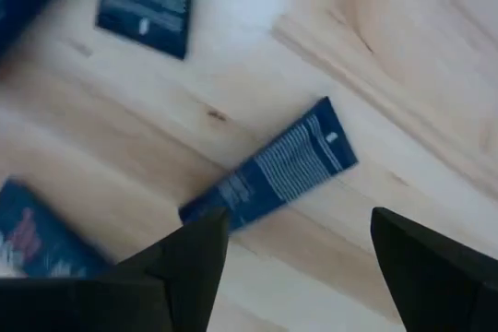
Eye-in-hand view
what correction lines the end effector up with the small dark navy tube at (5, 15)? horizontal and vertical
Left by 12.9 centimeters, up by 7.2 centimeters

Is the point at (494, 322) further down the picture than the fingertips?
Yes

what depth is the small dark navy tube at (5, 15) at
13.1 centimeters

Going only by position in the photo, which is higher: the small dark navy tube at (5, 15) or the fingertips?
The small dark navy tube at (5, 15)

